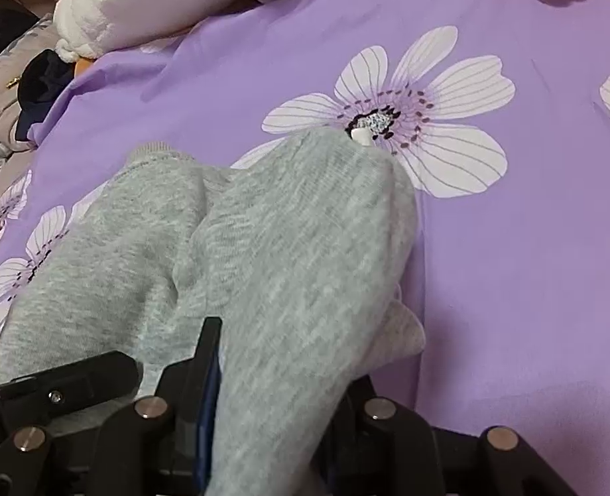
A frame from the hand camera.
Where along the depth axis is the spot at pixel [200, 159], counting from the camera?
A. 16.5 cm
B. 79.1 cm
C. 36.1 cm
C. 36.1 cm
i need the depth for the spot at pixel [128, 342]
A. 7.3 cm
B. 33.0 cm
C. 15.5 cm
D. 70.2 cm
C. 15.5 cm
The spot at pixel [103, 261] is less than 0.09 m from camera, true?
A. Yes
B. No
B. No
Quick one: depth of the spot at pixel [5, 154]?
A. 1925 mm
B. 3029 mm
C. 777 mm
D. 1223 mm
C. 777 mm
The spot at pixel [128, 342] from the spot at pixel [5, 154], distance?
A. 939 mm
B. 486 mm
A. 939 mm
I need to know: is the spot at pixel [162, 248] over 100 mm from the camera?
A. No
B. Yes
B. Yes
